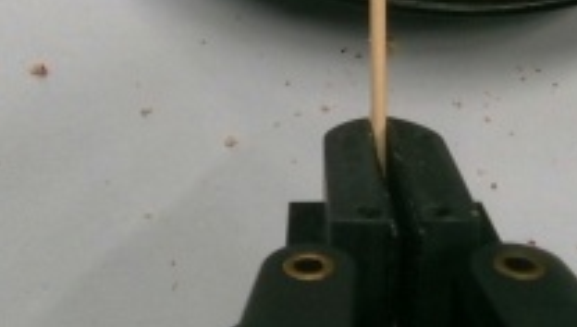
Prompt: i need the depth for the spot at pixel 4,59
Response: ~16.6 cm

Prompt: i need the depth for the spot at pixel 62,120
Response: ~15.6 cm

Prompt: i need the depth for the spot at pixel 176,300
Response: ~13.3 cm

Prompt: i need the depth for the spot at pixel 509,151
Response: ~15.7 cm

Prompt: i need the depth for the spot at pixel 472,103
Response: ~16.5 cm

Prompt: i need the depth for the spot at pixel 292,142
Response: ~15.6 cm

